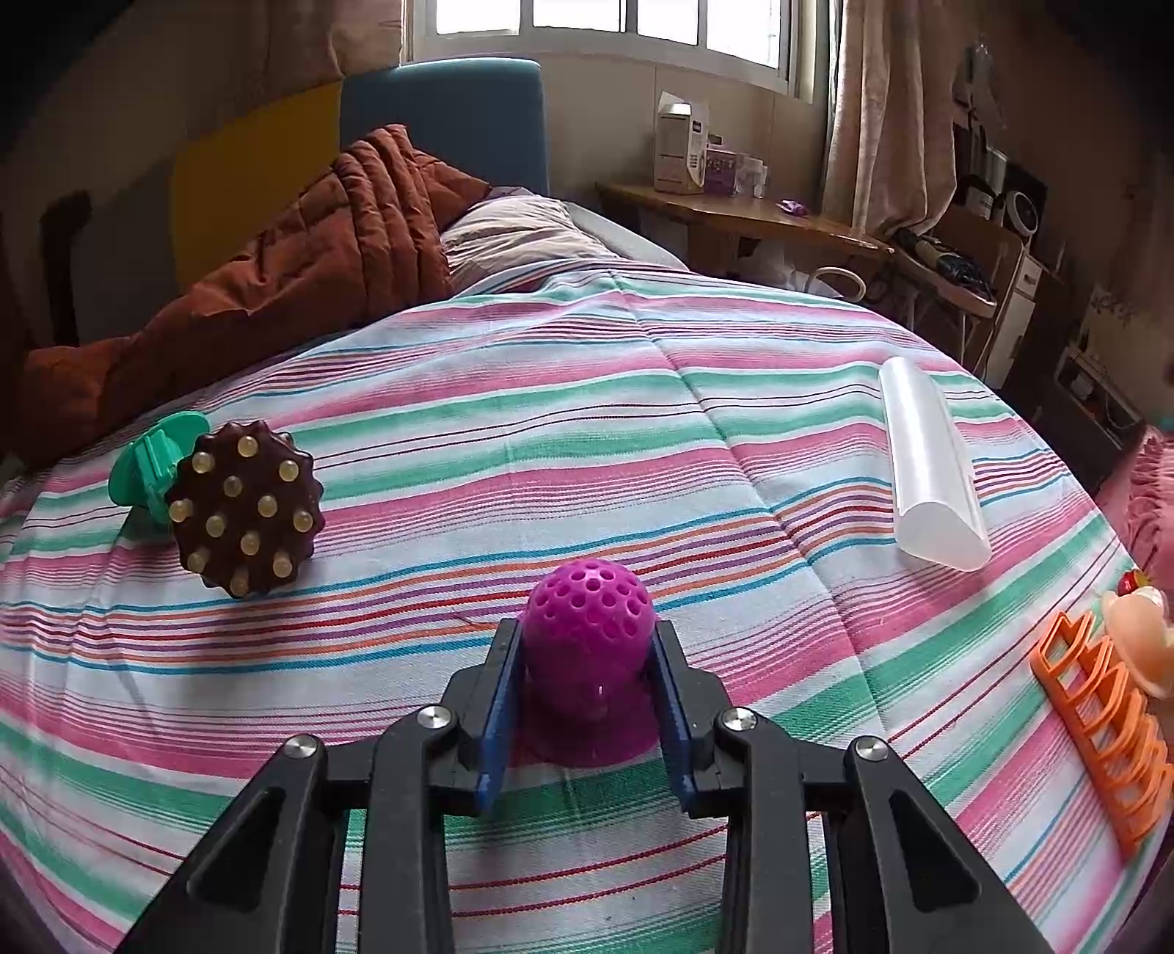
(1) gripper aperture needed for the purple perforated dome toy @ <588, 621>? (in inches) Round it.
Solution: 1 inch, roughly.
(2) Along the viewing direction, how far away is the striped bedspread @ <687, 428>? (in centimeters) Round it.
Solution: Its depth is about 21 centimeters.
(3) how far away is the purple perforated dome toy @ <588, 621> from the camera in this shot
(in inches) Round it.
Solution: Approximately 4 inches.
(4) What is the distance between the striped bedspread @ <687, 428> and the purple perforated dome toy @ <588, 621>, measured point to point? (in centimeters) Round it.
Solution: It comes to 14 centimeters.
